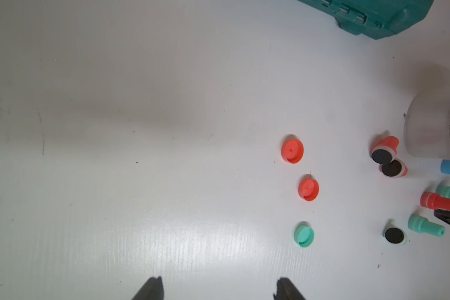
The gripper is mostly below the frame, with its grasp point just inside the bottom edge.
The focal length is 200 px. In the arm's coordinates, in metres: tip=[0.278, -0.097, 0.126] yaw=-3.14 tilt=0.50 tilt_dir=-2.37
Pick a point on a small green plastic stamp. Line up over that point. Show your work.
Small green plastic stamp: pixel (419, 225)
Going straight down, the gripper lands at: (178, 215)
Error right in the image ≈ 0.388 m
Error up in the image ≈ -0.055 m
Image right, in the arm's axes = (cos(yaw), sin(yaw)) = (cos(-3.14), sin(-3.14)) = (-1.000, -0.002)
Image up, in the arm's axes = (-sin(yaw), cos(yaw)) = (0.002, -1.000)
Move = error right * image right + error up * image up = 0.388 * (-1.000, -0.002) + (-0.055) * (0.002, -1.000) = (-0.388, 0.054) m
Target = tip + move = (0.278, -0.097) + (-0.388, 0.054) = (-0.110, -0.043) m
Length of the move = sqrt((-0.388)^2 + 0.054^2) = 0.392 m
Lined up before moving (within 0.02 m)? 0.392 >= 0.02, so no
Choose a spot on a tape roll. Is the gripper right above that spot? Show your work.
Tape roll: pixel (445, 117)
Going straight down, the gripper lands at: (178, 215)
Error right in the image ≈ 0.338 m
Error up in the image ≈ 0.100 m
Image right, in the arm's axes = (cos(yaw), sin(yaw)) = (cos(-3.14), sin(-3.14)) = (-1.000, -0.002)
Image up, in the arm's axes = (-sin(yaw), cos(yaw)) = (0.002, -1.000)
Move = error right * image right + error up * image up = 0.338 * (-1.000, -0.002) + 0.100 * (0.002, -1.000) = (-0.338, -0.101) m
Target = tip + move = (0.278, -0.097) + (-0.338, -0.101) = (-0.060, -0.198) m
Length of the move = sqrt((-0.338)^2 + (-0.101)^2) = 0.353 m
Lined up (within 0.02 m)? 0.353 >= 0.02, so no
